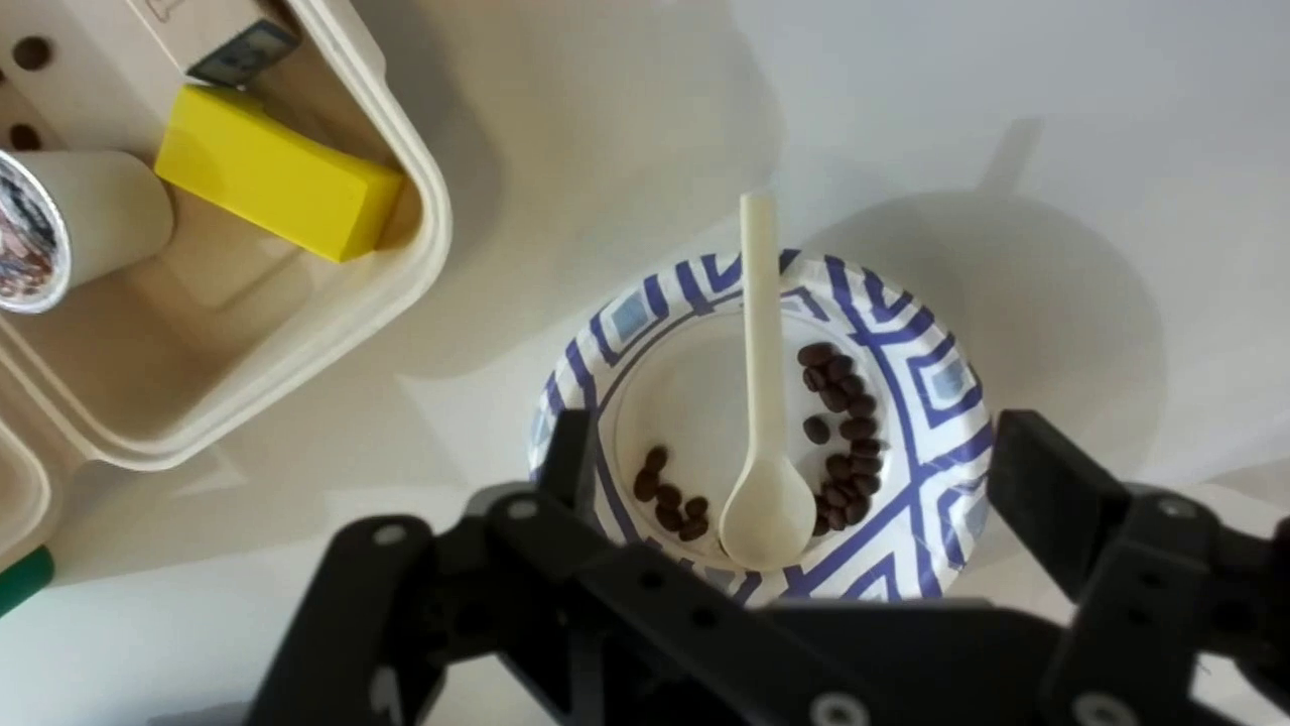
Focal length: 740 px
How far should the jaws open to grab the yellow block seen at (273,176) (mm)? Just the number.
31

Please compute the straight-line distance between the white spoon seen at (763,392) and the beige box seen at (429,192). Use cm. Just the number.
12.0

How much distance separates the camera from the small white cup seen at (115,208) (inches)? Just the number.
9.1

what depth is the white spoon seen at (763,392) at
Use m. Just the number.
0.241

